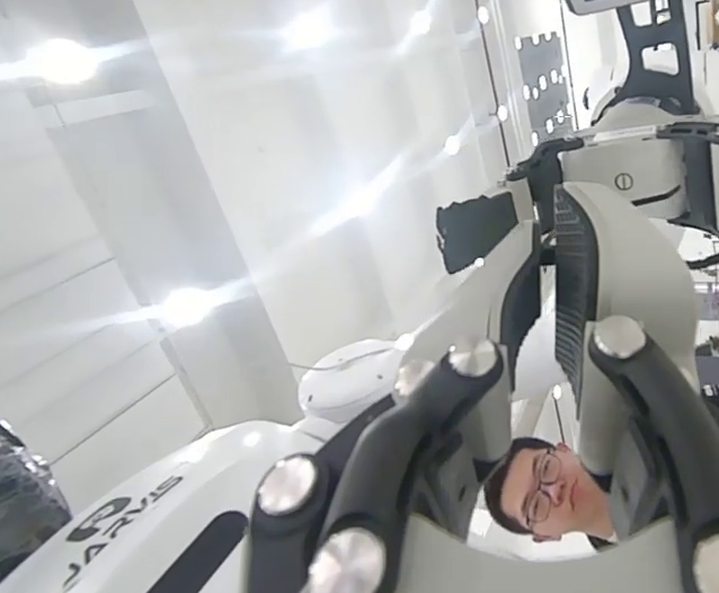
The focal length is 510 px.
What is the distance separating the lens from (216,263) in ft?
15.144

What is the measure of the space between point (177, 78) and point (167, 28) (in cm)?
38.7

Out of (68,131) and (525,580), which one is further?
(68,131)

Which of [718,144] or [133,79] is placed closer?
[718,144]

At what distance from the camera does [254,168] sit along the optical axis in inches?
186.49

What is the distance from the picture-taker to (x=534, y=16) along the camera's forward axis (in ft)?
21.054

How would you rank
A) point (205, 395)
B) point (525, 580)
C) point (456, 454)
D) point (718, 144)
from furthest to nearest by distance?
point (205, 395), point (718, 144), point (456, 454), point (525, 580)

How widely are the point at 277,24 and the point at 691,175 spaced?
5.415m

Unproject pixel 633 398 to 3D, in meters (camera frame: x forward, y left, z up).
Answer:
(0.081, -0.047, -0.019)

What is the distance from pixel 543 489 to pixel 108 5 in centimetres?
437.3

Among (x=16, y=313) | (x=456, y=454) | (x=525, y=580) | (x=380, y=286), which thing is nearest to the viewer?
(x=525, y=580)

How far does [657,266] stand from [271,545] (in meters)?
0.083

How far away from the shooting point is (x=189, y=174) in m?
4.359

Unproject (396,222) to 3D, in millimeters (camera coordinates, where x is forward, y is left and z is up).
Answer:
(6147, -463, 879)

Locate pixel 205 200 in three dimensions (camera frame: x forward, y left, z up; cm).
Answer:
(440.3, 106.9, 76.9)

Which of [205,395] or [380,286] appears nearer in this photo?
[205,395]

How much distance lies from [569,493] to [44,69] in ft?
13.079

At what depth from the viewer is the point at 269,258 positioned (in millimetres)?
4866

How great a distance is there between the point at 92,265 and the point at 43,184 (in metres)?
0.580

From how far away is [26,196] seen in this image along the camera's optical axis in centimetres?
374.0

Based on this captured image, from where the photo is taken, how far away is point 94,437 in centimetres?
418.3

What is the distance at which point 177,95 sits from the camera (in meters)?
4.165

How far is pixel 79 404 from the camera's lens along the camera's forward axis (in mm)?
4108
